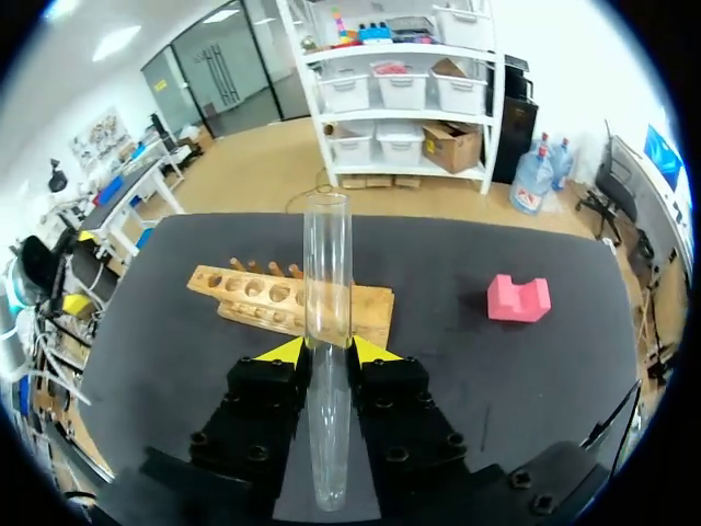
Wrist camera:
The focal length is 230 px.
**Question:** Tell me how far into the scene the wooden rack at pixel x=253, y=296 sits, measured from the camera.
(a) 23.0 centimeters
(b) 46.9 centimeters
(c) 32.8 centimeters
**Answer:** (a)

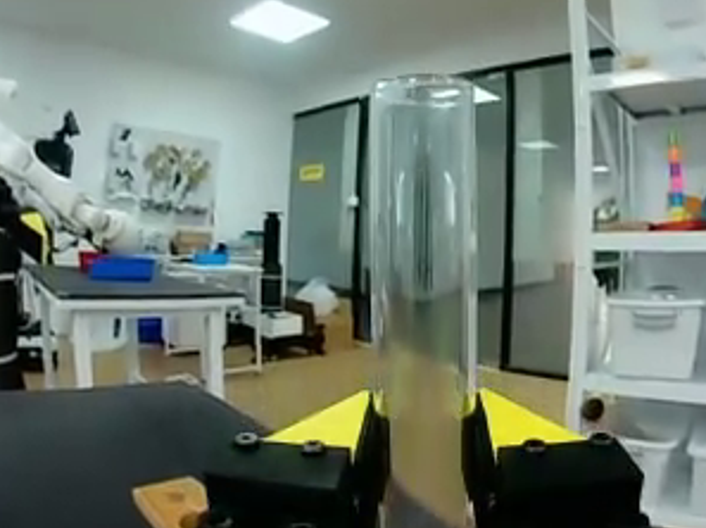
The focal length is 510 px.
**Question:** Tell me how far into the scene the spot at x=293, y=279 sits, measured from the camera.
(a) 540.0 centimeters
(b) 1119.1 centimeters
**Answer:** (a)

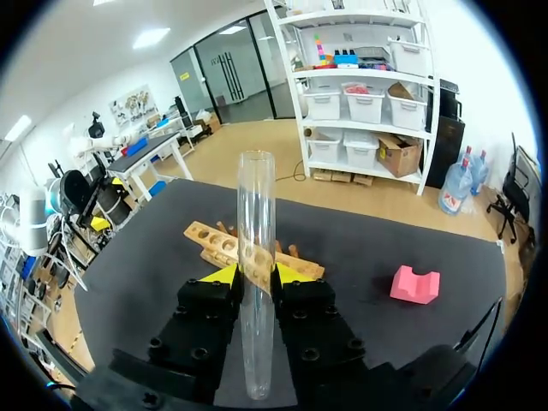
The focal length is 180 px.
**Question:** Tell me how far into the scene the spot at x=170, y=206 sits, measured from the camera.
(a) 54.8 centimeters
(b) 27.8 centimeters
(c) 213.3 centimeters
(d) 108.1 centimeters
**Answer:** (a)

